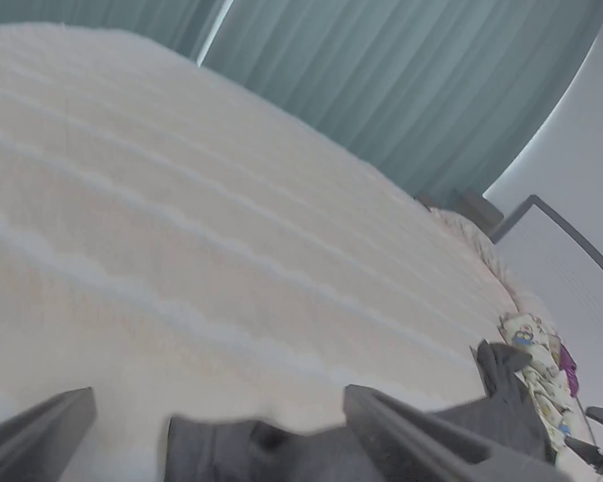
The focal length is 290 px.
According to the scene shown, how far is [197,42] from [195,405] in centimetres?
142.0

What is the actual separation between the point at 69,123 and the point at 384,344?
0.337m

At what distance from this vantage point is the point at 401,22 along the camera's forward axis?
1176mm

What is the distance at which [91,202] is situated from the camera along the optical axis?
0.147 m

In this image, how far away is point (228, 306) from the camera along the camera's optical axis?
163mm

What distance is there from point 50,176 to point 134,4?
54.50 inches

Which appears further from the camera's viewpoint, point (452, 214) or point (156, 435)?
point (452, 214)

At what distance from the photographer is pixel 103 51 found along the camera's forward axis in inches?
16.91

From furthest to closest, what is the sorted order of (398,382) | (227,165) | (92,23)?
1. (92,23)
2. (227,165)
3. (398,382)

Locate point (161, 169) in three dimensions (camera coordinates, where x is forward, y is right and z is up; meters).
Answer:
(0.226, -0.117, 0.063)

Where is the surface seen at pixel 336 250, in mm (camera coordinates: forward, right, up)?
(321, 37, -10)

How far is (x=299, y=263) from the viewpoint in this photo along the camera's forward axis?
253mm

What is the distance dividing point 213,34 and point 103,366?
1405 millimetres

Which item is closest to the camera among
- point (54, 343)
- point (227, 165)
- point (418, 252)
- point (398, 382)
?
point (54, 343)

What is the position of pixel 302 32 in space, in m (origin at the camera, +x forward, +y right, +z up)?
(1.148, 0.053, 0.914)

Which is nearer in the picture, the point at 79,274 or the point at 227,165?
the point at 79,274

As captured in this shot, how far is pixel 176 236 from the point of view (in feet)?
0.580

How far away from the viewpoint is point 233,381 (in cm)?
12.9

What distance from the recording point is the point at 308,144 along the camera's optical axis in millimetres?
724

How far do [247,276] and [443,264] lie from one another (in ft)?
1.989

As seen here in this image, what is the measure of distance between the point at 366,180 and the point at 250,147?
1.645ft

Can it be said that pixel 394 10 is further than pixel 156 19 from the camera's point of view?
Yes

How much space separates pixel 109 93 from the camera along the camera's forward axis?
285mm
